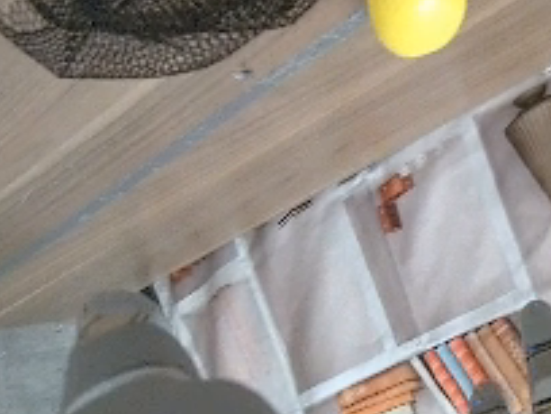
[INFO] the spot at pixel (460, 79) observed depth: 57.4 centimeters
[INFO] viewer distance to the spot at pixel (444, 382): 67.0 centimeters
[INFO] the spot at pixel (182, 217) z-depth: 73.1 centimeters
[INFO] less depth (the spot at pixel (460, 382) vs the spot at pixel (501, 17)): the spot at pixel (501, 17)
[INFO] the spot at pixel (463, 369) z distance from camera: 65.3 centimeters
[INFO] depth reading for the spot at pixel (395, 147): 69.9 centimeters
